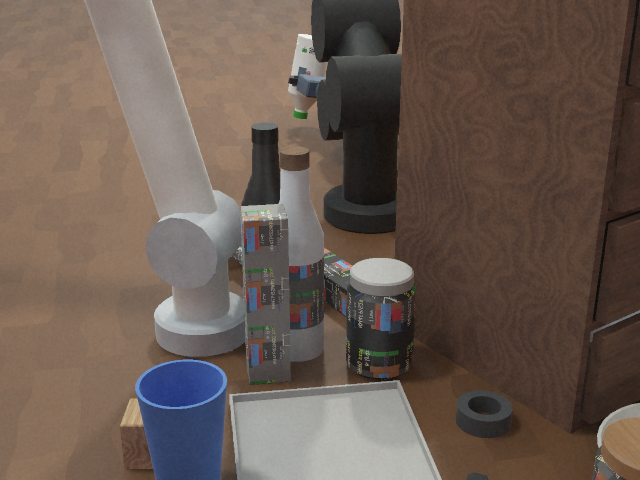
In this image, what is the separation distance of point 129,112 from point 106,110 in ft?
3.58

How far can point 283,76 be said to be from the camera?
223.8 cm

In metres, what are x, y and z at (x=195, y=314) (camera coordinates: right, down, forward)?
(-0.137, 0.082, 0.958)

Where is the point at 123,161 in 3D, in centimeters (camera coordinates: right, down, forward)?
(-36.0, -14.4, 159.6)

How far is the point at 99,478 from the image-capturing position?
0.77m

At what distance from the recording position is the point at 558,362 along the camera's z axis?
32.28 inches

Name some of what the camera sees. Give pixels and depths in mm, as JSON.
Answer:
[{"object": "jar", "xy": [380, 318], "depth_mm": 881}, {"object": "bottle", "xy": [303, 256], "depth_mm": 902}]

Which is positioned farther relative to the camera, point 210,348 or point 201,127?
point 201,127

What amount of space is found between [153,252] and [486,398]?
0.38m

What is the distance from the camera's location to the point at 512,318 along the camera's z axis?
0.86 metres

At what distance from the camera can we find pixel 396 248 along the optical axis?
3.236ft

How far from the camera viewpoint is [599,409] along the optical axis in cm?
82.2

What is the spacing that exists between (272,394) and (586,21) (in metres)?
0.46

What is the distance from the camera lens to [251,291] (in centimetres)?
86.5

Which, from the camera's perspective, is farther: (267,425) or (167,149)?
(167,149)

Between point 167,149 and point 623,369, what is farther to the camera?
point 167,149

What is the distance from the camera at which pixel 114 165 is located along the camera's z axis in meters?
1.57

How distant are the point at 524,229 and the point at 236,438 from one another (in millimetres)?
332
